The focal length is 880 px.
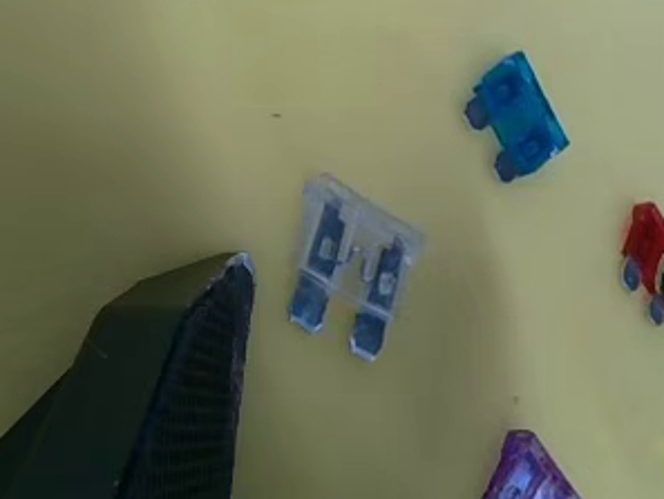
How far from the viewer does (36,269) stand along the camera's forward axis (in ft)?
0.286

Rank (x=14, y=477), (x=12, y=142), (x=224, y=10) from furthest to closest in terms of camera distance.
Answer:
(x=224, y=10) > (x=12, y=142) > (x=14, y=477)

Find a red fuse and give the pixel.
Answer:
(640, 238)

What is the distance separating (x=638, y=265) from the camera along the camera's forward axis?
0.161m

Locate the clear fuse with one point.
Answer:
[349,269]

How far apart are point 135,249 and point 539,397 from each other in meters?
0.069

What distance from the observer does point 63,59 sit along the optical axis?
0.093 m

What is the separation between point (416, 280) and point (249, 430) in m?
0.034

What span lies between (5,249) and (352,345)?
4.3 centimetres

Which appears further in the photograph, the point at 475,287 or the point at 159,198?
the point at 475,287

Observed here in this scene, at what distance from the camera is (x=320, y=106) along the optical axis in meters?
0.115

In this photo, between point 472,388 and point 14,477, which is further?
point 472,388

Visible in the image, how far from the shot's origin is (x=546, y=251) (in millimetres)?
143

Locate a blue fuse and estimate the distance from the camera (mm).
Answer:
(517, 119), 135 mm

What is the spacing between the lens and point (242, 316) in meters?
0.092

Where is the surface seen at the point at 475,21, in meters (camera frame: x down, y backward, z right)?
(-0.038, -0.144, 0.024)

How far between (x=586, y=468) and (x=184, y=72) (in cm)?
8.6

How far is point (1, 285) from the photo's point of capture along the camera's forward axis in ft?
0.279

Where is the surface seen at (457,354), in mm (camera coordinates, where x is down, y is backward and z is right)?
(14, -122, 17)

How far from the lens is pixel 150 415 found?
0.213 ft
